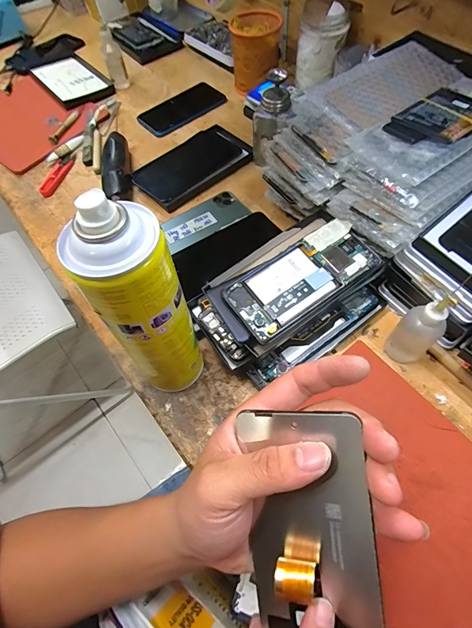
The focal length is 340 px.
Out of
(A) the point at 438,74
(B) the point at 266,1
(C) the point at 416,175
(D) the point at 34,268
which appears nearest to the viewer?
(C) the point at 416,175

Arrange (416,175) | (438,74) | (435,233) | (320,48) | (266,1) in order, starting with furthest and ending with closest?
(266,1) > (320,48) > (438,74) > (435,233) > (416,175)

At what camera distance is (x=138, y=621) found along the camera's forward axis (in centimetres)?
28.7

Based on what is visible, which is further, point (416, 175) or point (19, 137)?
point (19, 137)

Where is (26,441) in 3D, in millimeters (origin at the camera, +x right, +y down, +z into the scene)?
(-609, 371, 1001)

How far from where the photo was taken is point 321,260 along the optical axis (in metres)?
0.359

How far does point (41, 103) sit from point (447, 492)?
3.237 feet

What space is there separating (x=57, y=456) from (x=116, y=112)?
0.909 meters

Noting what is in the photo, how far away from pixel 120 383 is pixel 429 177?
101.3 cm

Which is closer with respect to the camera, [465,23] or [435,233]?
[435,233]

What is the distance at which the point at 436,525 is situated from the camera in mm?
290

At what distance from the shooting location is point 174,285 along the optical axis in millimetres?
244

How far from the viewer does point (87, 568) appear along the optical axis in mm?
251

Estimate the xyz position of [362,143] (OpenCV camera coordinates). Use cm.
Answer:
(12.4, -16.6, 33.6)

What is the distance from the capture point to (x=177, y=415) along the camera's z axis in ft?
1.154

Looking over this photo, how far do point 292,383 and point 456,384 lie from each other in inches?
9.34

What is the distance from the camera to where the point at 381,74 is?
0.382m

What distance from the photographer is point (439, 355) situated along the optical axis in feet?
1.172

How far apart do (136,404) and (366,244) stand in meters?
0.922

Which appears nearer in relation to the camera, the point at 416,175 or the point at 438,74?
the point at 416,175

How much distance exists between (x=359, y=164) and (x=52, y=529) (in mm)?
421

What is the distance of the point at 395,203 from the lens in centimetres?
32.6

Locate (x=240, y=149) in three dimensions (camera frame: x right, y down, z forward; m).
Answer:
(0.006, -0.252, 0.527)
